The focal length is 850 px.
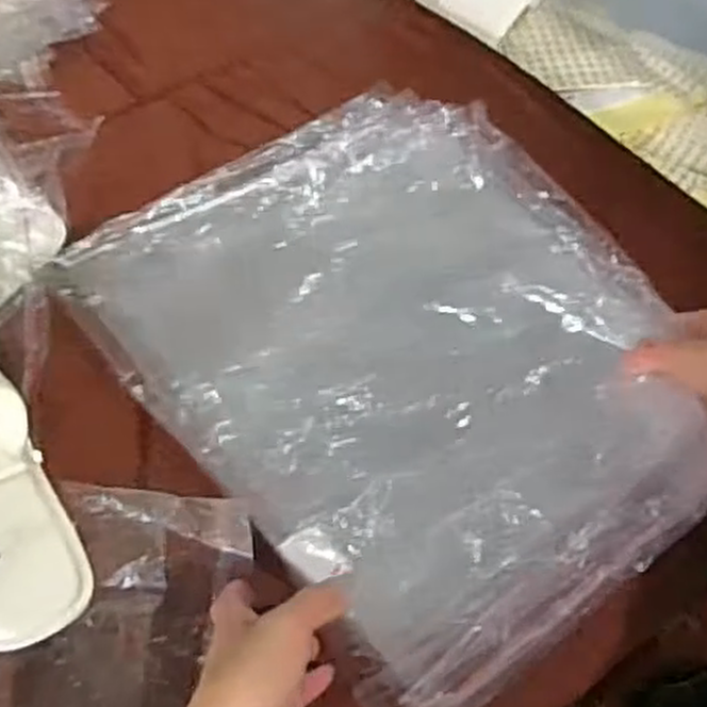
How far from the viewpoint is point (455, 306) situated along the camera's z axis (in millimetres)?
593

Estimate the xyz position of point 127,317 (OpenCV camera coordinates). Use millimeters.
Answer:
(-147, -23, 576)

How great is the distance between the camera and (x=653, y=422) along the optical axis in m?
0.525

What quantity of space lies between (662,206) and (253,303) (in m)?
0.376

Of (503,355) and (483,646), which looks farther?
(503,355)

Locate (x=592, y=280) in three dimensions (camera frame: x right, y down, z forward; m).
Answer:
(0.168, -0.051, 0.588)

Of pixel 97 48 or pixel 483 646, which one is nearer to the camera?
pixel 483 646

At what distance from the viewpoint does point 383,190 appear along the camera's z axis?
0.646 meters

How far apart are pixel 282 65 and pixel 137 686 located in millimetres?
568

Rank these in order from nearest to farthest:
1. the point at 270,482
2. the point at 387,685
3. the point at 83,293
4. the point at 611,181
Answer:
1. the point at 387,685
2. the point at 270,482
3. the point at 83,293
4. the point at 611,181

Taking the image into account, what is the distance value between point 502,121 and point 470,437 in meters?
0.357

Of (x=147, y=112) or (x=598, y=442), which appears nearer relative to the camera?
(x=598, y=442)

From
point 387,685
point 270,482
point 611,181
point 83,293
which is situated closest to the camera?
point 387,685

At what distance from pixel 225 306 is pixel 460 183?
20.4 cm

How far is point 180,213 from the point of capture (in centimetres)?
62.4

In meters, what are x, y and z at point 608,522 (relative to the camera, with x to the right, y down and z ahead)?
(0.155, 0.103, 0.502)

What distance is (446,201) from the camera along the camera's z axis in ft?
2.103

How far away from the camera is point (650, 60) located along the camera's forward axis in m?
0.998

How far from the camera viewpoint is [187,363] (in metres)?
0.564

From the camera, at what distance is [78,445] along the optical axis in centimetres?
55.9

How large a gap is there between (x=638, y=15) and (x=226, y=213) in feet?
2.570

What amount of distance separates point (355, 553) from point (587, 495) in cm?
14.7

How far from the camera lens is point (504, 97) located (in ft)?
2.602
